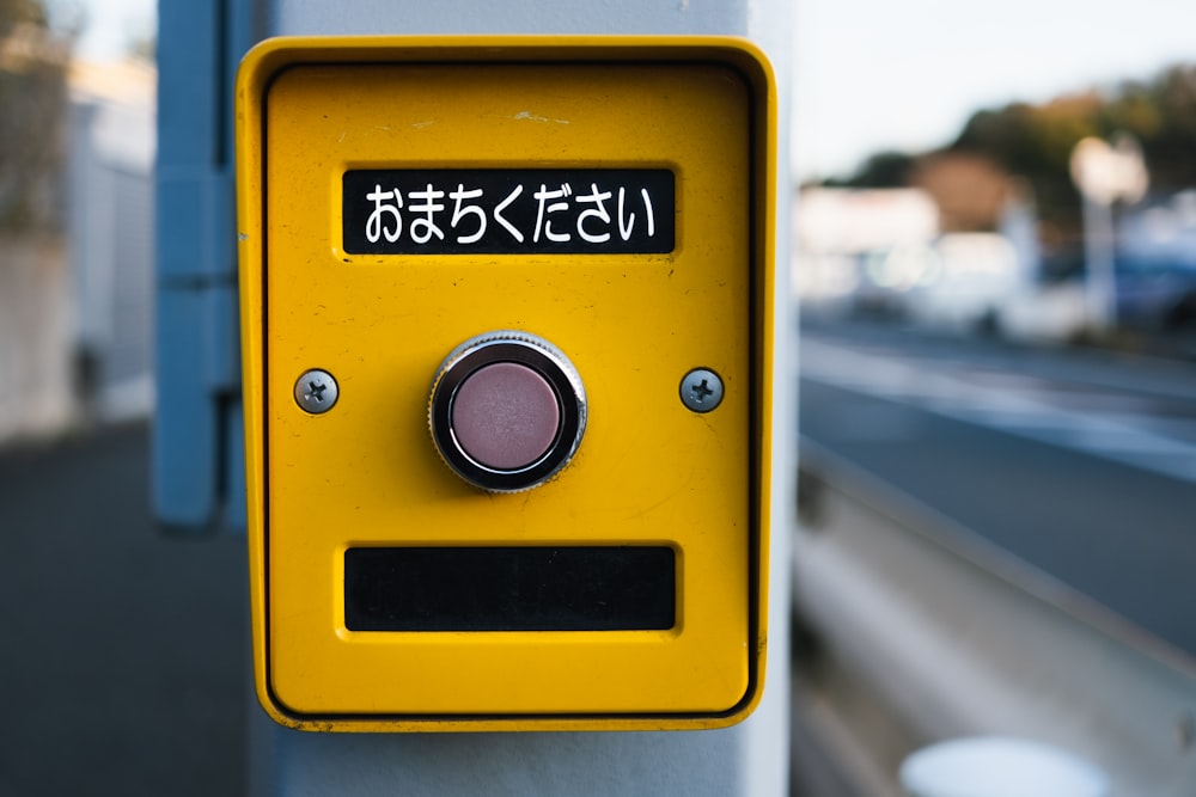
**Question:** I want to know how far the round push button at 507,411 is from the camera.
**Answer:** 51.7 centimeters.

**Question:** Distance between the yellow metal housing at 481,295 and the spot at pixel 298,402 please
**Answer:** 5.4 centimeters.

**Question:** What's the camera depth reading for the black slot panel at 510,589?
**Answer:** 53.5 centimeters.

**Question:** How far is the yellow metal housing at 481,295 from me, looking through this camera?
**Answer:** 52.9 centimeters.

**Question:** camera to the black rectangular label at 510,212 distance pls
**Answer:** 53.5 centimeters.

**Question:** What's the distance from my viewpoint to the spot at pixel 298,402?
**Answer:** 53.2 centimeters.

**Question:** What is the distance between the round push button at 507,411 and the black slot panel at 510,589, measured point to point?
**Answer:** 4.9 centimeters.

